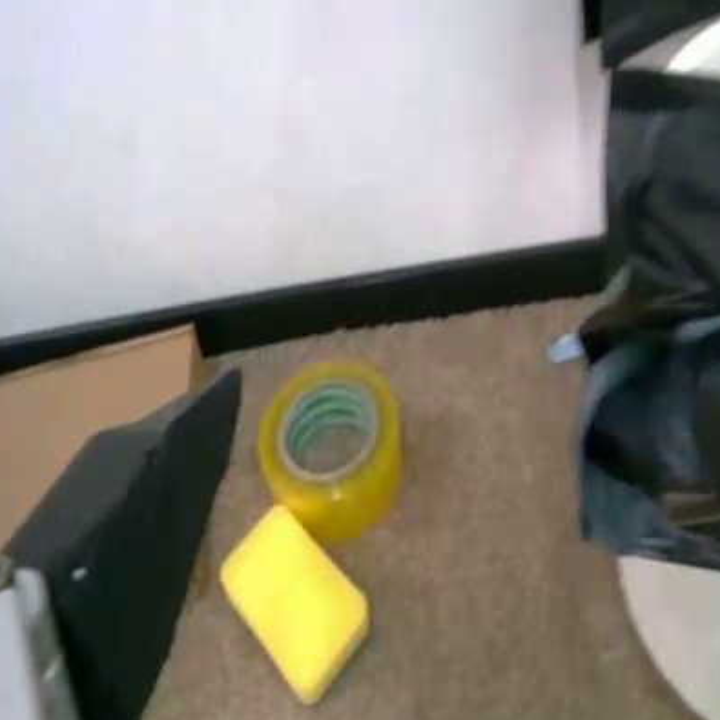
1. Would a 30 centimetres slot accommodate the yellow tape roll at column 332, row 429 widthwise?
Yes.
